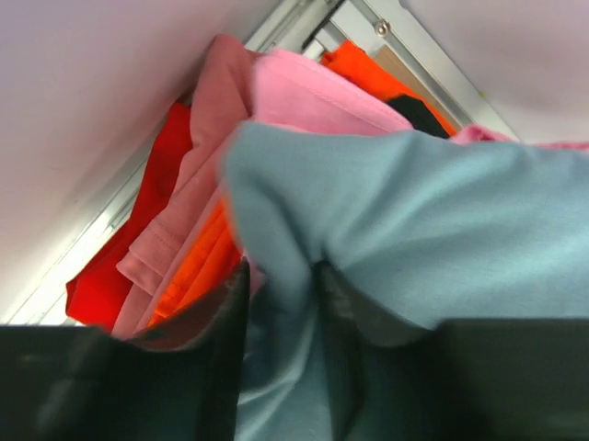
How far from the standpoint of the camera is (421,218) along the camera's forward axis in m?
0.14

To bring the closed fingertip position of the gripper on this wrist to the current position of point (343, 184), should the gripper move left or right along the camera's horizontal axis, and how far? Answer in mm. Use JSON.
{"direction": "right", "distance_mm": 21}

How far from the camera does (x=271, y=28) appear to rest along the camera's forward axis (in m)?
0.28

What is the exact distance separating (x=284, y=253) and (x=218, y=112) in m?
0.10

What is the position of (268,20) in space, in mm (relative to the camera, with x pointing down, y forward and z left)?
(-159, 282, 21)

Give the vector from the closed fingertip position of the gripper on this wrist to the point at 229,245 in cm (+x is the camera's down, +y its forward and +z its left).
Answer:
(-0.7, 2.5, 2.8)

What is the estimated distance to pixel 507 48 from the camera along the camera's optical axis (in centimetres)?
25.1

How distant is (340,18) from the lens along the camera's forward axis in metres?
0.28

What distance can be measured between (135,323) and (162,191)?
8.3 cm

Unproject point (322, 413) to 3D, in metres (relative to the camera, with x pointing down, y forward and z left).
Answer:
(0.066, 0.123, -0.009)

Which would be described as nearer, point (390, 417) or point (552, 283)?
point (390, 417)

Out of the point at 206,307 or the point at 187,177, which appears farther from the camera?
the point at 187,177

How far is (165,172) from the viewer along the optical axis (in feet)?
0.76

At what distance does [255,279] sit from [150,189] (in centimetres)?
13.6

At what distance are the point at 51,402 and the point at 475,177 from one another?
147 millimetres

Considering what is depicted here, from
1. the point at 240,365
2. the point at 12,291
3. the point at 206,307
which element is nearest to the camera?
the point at 206,307

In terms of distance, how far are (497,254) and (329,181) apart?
6.8 cm

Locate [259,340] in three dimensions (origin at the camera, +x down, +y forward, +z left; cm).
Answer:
(4.3, 13.0, 1.3)

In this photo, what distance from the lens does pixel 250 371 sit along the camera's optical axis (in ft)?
0.41

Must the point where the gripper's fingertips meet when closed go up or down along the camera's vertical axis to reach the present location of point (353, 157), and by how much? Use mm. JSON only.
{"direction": "up", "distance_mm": 42}

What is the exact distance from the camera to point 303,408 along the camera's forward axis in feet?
0.41

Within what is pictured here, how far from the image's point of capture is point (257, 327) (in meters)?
0.13

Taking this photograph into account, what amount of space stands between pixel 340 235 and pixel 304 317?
0.03 metres

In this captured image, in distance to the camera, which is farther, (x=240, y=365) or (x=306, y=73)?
(x=306, y=73)

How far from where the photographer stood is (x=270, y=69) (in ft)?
0.49

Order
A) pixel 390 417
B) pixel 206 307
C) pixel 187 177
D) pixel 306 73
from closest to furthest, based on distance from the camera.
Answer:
pixel 390 417
pixel 206 307
pixel 306 73
pixel 187 177

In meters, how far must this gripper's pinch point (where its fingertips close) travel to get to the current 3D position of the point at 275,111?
0.07
